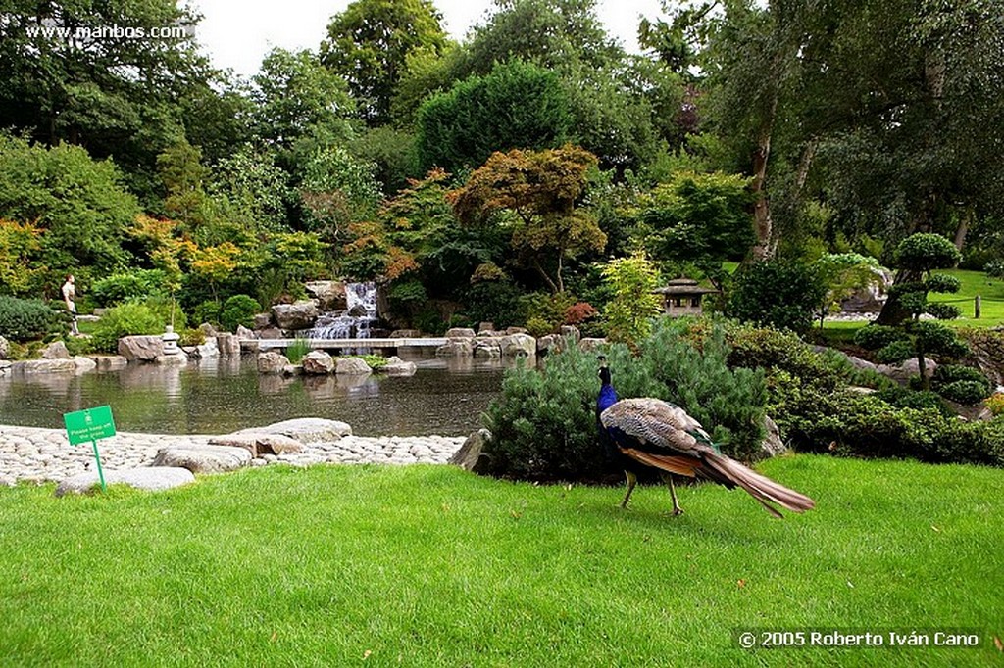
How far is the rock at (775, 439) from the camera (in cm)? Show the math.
Edges: (764, 416), (781, 455)
Real size ≈ 32.1 cm
Size in pixels = √((781 − 764)² + (455 − 416)²) = 43 px
Focal length ≈ 660 px
Depth = focal length × real size ÷ size in pixels = 660 × 32.1 ÷ 43 = 492.7 cm
